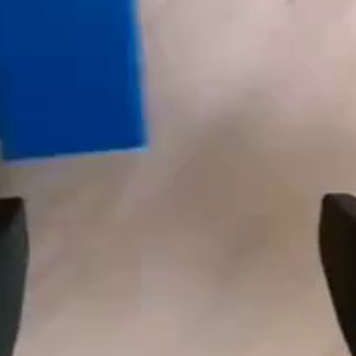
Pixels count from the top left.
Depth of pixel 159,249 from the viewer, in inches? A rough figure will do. Roughly 5 in.
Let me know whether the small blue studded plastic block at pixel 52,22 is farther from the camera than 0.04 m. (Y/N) Y.
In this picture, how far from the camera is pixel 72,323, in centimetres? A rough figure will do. 12 cm, roughly.
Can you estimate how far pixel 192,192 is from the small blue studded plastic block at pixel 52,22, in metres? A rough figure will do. The distance is about 0.05 m.
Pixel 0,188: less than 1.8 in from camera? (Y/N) N.
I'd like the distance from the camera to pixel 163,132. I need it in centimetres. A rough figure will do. It's roughly 12 cm from the lens.
